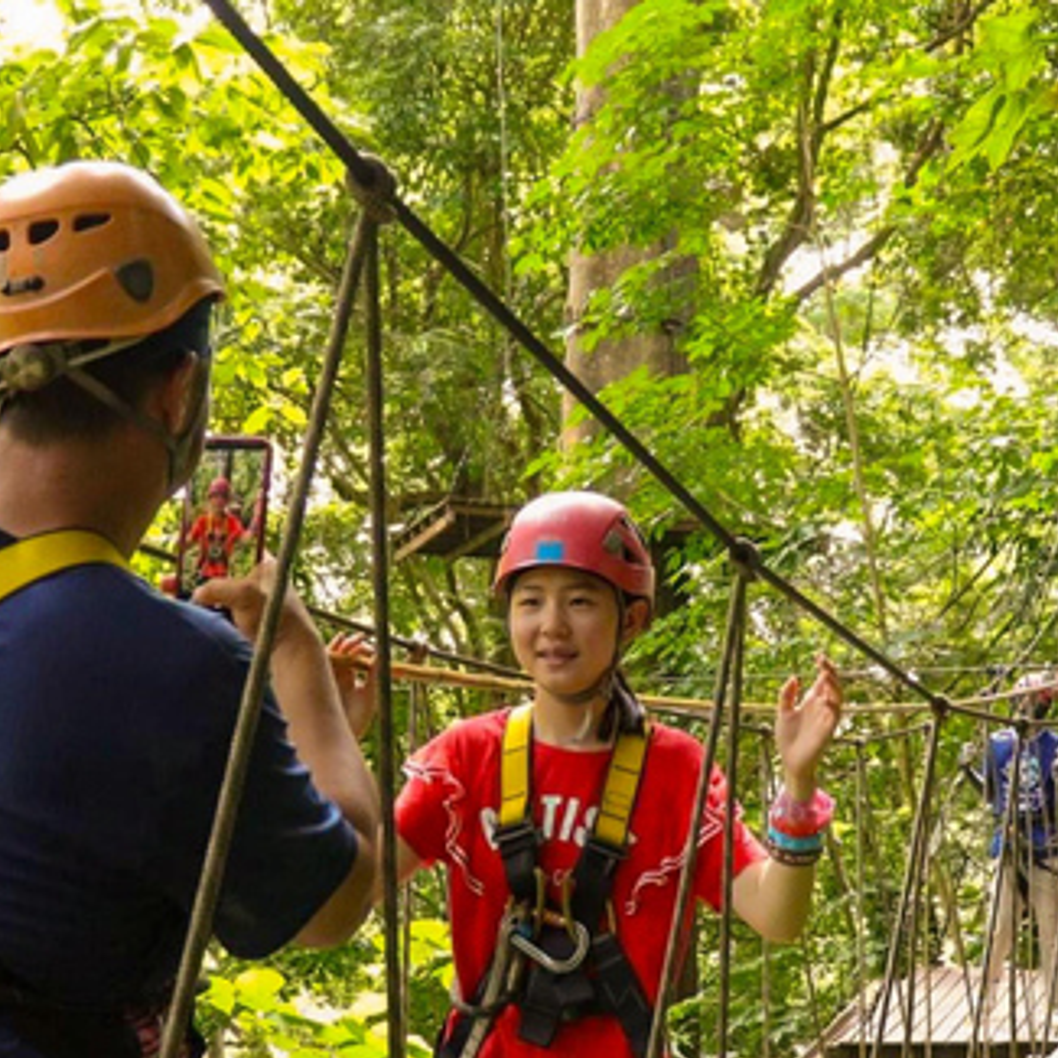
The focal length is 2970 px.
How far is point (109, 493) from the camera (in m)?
2.40
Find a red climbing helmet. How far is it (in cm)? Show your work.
Position in the image: (577, 542)
Opposite edges: (506, 535), (646, 551)
Size in the image = √((646 - 506)² + (551 - 535)²) = 141 px
Actual size ≈ 17.3 cm
Depth = focal length · actual size / size in the image = 2970 · 17.3 / 141 = 364.4 cm
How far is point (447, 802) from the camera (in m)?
3.72
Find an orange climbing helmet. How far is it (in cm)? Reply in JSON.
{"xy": [73, 275], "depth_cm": 239.1}
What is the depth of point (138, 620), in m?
2.33
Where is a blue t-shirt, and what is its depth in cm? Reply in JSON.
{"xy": [63, 893], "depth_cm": 234.6}
